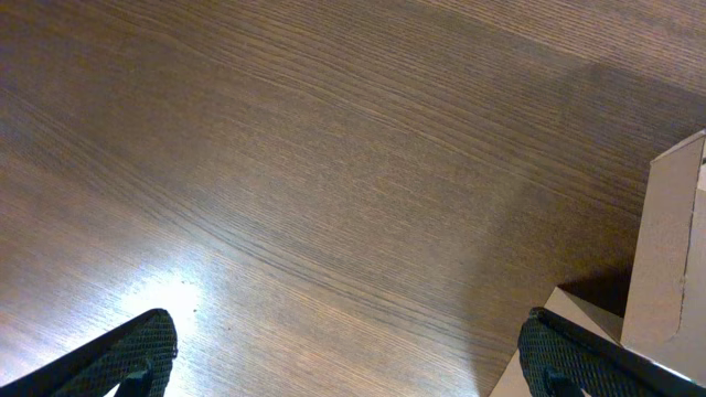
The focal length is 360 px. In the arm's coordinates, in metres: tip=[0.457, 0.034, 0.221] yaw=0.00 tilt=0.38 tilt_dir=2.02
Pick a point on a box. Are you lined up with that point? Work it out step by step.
Box: pixel (665, 312)
Spot straight below the gripper: (397, 209)
Error right in the picture ≈ 0.149 m
Error up in the picture ≈ -0.034 m
Picture right, in the arm's axes = (cos(yaw), sin(yaw)) = (cos(0.00), sin(0.00)) = (1.000, 0.000)
Picture up, in the arm's axes = (-sin(yaw), cos(yaw)) = (0.000, 1.000)
Move = error right × picture right + error up × picture up = 0.149 × (1.000, 0.000) + (-0.034) × (0.000, 1.000) = (0.149, -0.034) m
Target = tip + move = (0.457, 0.034) + (0.149, -0.034) = (0.606, 0.000) m
Length of the move = √(0.149² + (-0.034)²) = 0.153 m
Lined up (within 0.02 m)? 0.153 ≥ 0.02, so no
